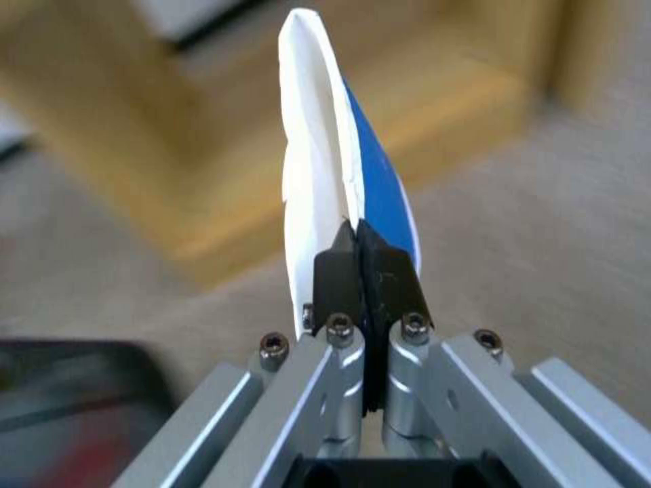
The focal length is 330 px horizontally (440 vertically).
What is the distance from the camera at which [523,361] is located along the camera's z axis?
19.34 inches

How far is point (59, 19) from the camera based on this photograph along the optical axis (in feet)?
1.508

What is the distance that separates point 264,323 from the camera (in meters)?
0.614

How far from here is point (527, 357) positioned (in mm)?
492

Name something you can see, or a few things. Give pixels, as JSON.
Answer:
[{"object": "cup", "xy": [318, 169]}]
